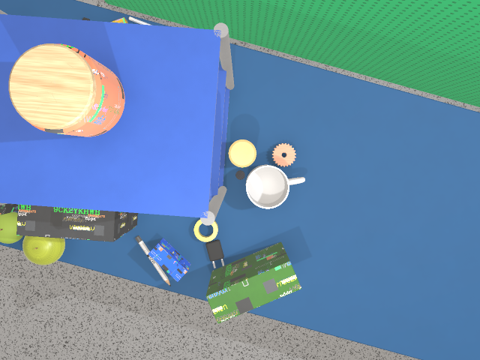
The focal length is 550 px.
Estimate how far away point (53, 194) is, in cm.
65.0
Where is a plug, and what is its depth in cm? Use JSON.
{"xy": [214, 251], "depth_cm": 116.2}
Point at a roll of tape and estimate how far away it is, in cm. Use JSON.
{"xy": [202, 237], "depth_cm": 115.5}
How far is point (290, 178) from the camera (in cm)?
114.6
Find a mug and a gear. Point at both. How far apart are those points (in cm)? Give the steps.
Mug: at (269, 186), depth: about 116.5 cm
Gear: at (288, 157), depth: about 114.4 cm
Gap across the image: about 7.2 cm
Depth gap = 116.5 - 114.4 = 2.1 cm
Distance = sqrt(gap across the image^2 + depth gap^2) = sqrt(7.2^2 + 2.1^2) = 7.5 cm
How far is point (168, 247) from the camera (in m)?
1.142
